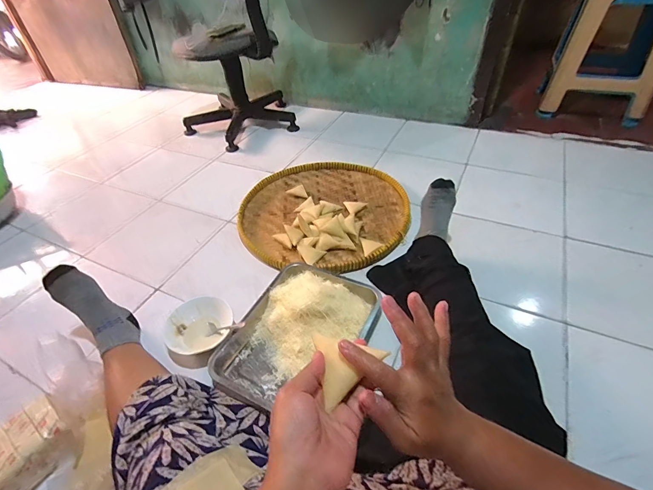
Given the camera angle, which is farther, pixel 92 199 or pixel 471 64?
pixel 471 64

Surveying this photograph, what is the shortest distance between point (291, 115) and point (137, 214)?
788 mm

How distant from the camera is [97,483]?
1.655ft

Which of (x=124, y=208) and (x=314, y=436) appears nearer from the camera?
(x=314, y=436)

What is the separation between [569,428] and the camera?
608 mm

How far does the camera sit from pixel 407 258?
88.5 cm

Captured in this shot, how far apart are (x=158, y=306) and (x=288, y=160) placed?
793 millimetres

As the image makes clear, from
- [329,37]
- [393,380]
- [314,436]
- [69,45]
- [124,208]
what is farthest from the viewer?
[69,45]

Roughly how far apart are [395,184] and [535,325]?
585mm

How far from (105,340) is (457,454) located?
0.671 meters

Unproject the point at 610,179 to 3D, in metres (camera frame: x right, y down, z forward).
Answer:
(0.909, -0.207, 1.145)

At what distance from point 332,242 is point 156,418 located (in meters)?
0.579

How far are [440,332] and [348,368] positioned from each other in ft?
0.344

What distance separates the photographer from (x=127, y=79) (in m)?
2.027

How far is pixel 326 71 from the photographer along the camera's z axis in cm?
158.1

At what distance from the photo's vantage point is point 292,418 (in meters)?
0.271

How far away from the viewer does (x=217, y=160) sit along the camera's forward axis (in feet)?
4.449

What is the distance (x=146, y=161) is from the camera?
1.390m

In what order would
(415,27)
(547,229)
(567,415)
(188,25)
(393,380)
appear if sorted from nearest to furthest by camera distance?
(393,380) < (567,415) < (547,229) < (415,27) < (188,25)

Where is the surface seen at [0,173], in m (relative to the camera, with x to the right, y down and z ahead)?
(-1.038, -0.226, 1.042)

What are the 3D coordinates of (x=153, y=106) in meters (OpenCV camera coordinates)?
(-0.990, -0.785, 1.914)

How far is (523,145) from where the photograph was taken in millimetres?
1322
